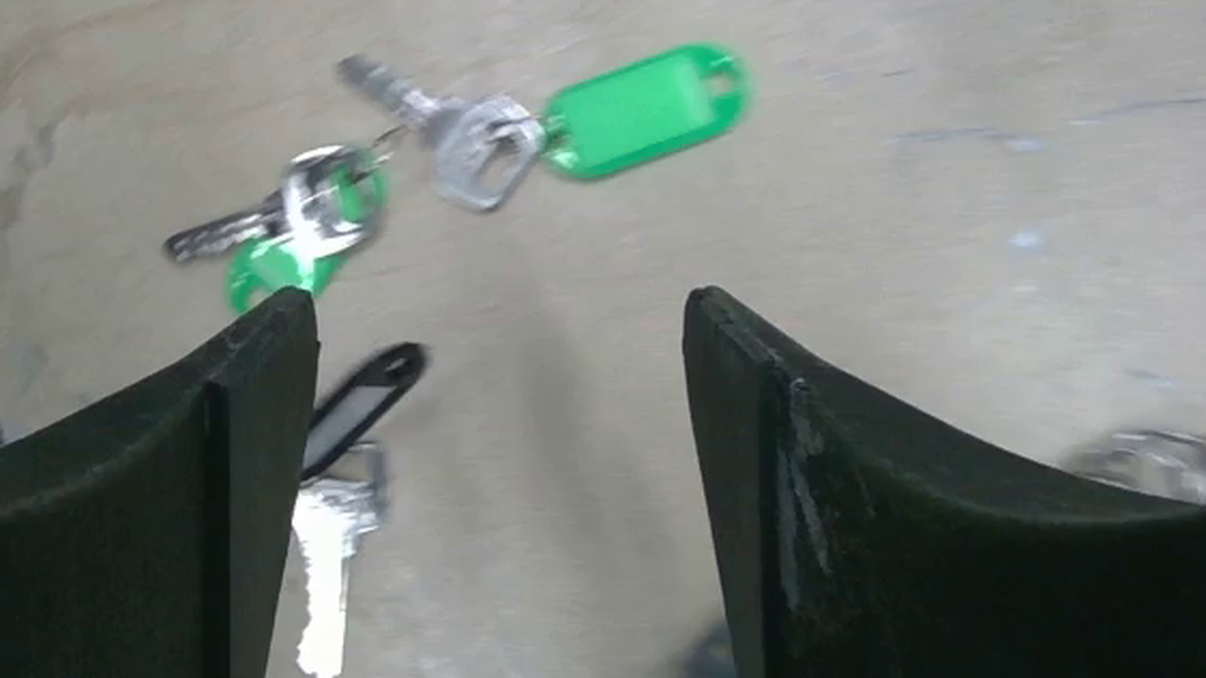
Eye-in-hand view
Prompt: camera frame: the location of the small silver key at 477,129 relative to the green tag at 655,108, as left/right, up/down, forward/back distances? In cm, please.
Response: Left: 4.0 centimetres; down: 0.4 centimetres; forward: 0.7 centimetres

Prompt: Quick check: is the green tag less than 1 centimetre wide? True or false?
Response: False

